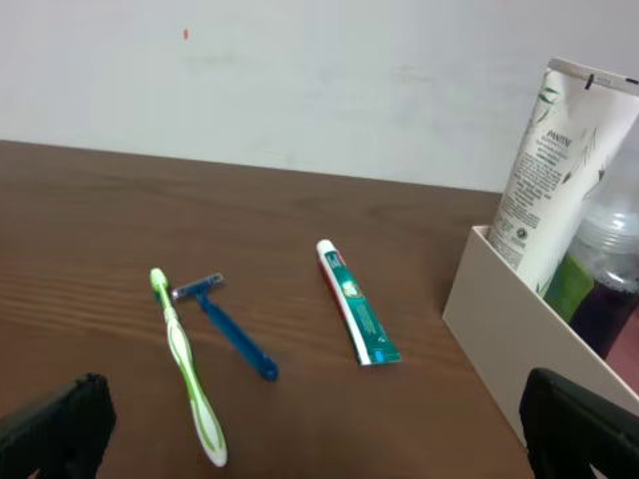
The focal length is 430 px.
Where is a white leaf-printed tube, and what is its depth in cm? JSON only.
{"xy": [591, 100], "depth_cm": 24.6}
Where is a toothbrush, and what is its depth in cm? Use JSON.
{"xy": [207, 426], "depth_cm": 25.5}
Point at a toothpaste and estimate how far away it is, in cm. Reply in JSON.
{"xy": [373, 345], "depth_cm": 32.5}
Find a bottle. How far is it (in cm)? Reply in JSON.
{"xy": [601, 286], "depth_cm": 26.9}
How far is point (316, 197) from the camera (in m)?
0.553
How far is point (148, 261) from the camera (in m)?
0.410
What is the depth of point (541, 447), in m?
0.088
